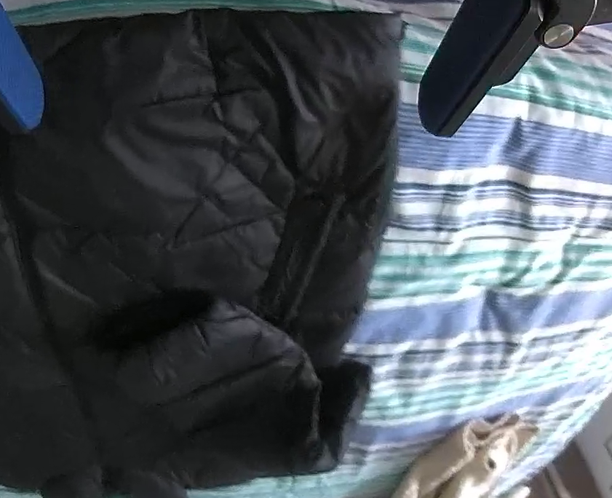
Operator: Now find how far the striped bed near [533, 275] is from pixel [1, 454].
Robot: 25.6 in
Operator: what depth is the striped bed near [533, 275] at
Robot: 17.4 in
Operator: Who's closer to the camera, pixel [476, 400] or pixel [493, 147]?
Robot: Pixel [493, 147]
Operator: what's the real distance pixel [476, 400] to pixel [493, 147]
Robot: 14.7 in
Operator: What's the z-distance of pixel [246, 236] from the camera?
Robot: 11.5 in
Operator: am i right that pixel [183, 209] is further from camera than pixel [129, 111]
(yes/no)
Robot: Yes
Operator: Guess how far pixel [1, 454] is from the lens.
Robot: 16.4 in
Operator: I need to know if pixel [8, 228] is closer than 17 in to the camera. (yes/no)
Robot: Yes
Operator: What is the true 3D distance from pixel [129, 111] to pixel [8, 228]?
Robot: 4.5 in
